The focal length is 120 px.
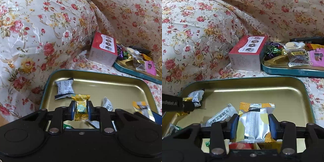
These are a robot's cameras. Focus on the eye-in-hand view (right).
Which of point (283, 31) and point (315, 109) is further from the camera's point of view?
point (283, 31)

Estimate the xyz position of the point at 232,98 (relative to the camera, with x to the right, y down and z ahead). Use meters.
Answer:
(-0.024, 0.042, 0.291)

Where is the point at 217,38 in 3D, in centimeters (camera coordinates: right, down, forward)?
(-8.2, -13.5, 36.3)

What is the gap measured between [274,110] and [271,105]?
101 mm

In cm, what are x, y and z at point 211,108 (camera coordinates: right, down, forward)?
(-7.6, 6.4, 27.8)

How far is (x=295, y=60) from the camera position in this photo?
0.959ft

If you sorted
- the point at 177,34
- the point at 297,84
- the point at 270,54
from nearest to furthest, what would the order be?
the point at 297,84 → the point at 177,34 → the point at 270,54

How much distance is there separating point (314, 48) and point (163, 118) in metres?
0.466

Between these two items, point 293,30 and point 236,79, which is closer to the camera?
point 236,79

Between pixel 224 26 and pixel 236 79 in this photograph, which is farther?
pixel 224 26

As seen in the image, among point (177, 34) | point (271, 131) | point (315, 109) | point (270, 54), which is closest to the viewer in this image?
point (271, 131)

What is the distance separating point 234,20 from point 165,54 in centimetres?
28.6

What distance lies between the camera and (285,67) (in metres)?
0.311

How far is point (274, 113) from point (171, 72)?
10.12 inches

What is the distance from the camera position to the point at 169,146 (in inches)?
2.05

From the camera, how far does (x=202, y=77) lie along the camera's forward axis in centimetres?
35.3

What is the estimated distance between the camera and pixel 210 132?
0.273 feet

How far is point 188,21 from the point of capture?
30.8 centimetres

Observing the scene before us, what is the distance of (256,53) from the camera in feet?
1.116

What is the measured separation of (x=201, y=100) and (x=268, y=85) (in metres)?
0.177

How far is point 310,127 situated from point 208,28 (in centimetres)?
36.1

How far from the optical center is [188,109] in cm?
17.5

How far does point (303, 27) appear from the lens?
0.385m
